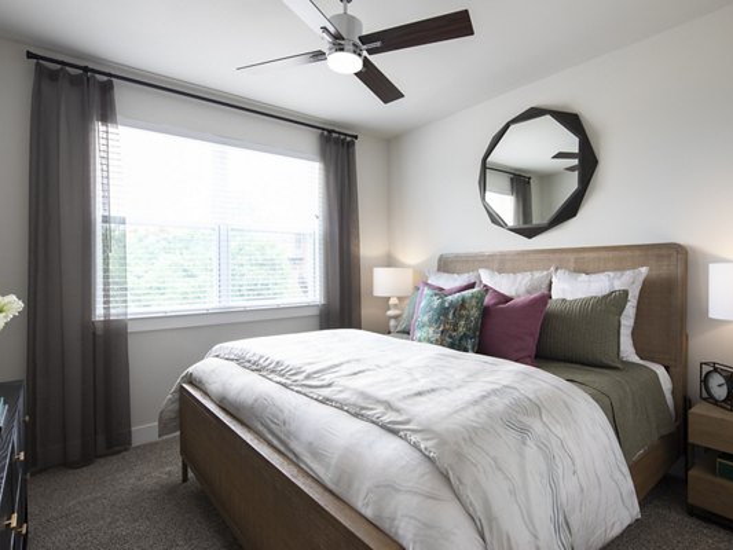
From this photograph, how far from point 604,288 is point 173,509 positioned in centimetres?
268

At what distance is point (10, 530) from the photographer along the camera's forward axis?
1.08 meters

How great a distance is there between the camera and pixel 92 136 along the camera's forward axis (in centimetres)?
254

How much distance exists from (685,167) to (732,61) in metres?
0.56

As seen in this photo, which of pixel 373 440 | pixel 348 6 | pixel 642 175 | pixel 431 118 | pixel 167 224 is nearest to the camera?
pixel 373 440

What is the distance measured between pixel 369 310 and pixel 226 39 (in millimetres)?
2698

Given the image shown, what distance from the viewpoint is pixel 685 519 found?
1.92m

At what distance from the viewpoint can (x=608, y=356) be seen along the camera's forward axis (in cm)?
207

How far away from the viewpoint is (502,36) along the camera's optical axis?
238cm

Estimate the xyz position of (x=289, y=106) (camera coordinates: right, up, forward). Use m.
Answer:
(-0.67, 1.46, 3.40)

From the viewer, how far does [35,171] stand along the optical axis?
2.38 m

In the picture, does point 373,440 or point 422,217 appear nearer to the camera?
point 373,440

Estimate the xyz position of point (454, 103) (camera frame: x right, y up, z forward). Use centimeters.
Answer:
(75, 146, 337)

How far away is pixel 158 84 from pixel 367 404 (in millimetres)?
2883

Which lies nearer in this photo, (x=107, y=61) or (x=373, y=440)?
(x=373, y=440)

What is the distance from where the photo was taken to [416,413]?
120 cm

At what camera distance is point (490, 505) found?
98 centimetres

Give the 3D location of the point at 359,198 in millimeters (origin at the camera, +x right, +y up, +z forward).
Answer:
(-76, 796, 4093)

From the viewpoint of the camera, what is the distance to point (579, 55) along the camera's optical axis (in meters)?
2.62

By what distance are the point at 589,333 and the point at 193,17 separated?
9.08 ft

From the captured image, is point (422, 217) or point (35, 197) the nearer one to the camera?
point (35, 197)

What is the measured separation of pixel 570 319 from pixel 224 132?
2.86 metres

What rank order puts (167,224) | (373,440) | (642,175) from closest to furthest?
(373,440) < (642,175) < (167,224)
